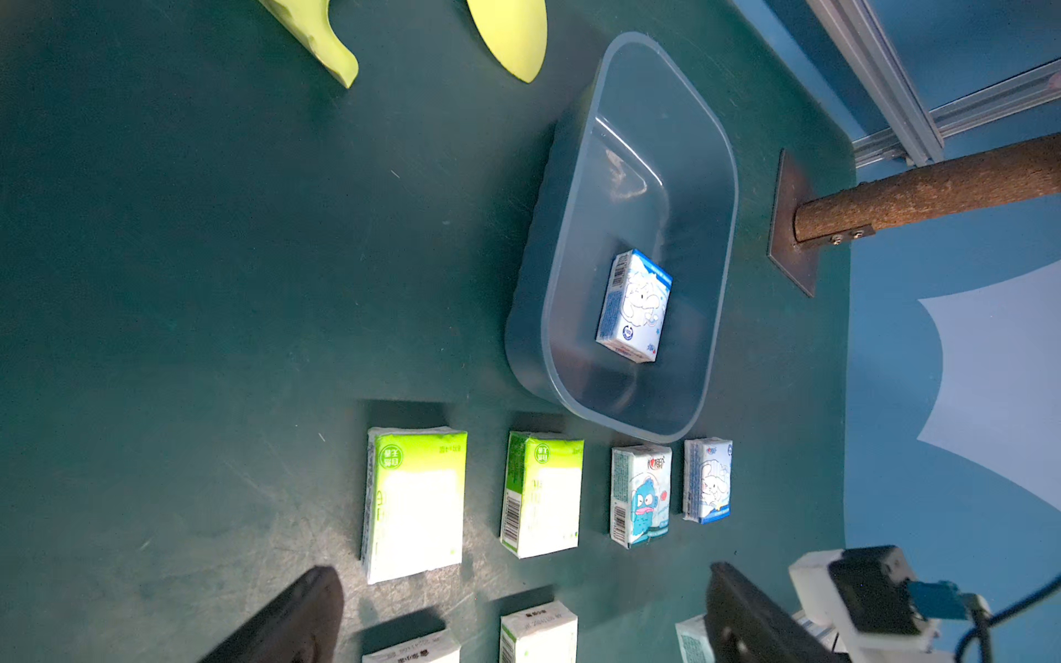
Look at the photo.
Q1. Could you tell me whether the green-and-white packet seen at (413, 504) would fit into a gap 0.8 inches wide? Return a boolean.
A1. false

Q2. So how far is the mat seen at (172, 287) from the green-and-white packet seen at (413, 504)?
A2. 5.7 inches

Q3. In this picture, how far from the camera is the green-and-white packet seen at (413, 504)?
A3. 7.7 inches

